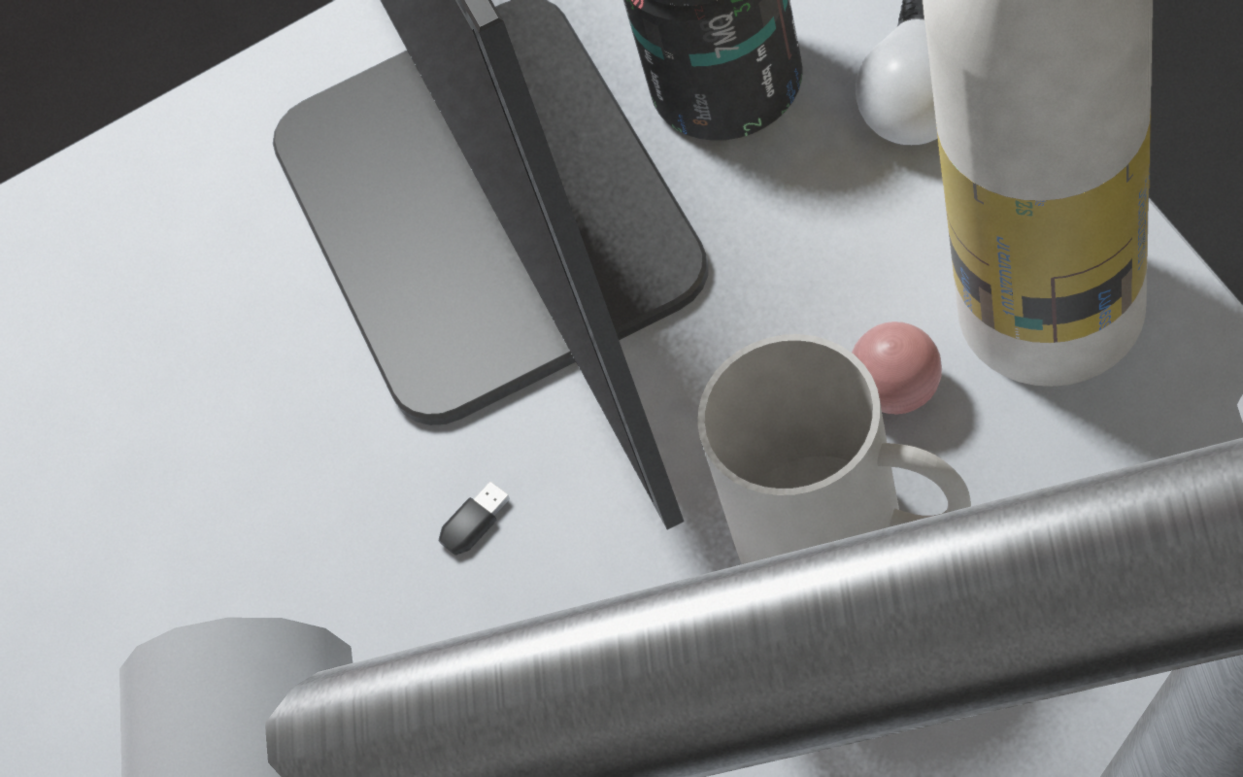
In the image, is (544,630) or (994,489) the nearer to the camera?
(544,630)

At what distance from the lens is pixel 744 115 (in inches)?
45.71

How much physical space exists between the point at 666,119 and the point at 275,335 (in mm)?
227

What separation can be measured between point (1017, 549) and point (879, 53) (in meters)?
0.643

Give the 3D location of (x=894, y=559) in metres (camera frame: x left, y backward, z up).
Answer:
(-0.062, -0.530, -0.039)

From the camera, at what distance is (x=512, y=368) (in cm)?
112.8

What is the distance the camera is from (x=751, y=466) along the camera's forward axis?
1.064 metres

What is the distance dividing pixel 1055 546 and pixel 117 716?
0.669 meters

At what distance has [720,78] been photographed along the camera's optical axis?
1.133 metres

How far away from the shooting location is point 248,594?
1.105m

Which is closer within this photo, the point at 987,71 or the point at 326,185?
the point at 987,71

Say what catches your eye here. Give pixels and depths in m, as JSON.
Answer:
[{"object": "ball", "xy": [900, 365], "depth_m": 1.055}, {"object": "mug", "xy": [803, 439], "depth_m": 1.067}]

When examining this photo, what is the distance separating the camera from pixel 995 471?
1.065 meters

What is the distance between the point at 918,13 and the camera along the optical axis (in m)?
1.151

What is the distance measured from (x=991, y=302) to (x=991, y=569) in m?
0.528

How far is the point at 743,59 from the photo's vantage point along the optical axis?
112.5 centimetres

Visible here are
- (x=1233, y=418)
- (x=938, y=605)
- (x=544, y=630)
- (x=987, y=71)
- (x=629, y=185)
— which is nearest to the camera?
(x=938, y=605)

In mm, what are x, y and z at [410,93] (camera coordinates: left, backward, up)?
(111, -1224, 155)
